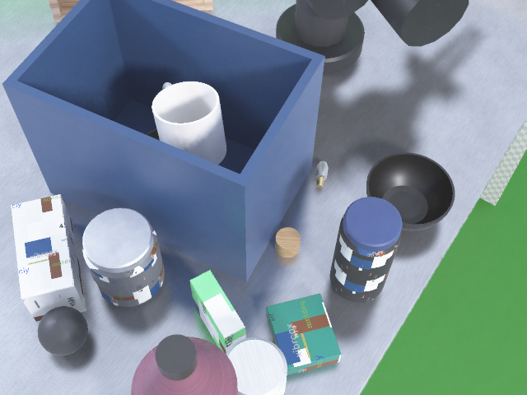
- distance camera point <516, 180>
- 193.5cm
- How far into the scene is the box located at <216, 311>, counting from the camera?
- 79.0cm
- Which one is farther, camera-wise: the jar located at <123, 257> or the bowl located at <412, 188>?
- the bowl
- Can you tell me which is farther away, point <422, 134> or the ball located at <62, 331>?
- point <422, 134>
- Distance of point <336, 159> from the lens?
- 99.6cm
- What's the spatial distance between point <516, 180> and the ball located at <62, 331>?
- 147.9cm
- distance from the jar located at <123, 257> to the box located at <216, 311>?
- 12.1cm
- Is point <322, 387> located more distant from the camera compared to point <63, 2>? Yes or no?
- no
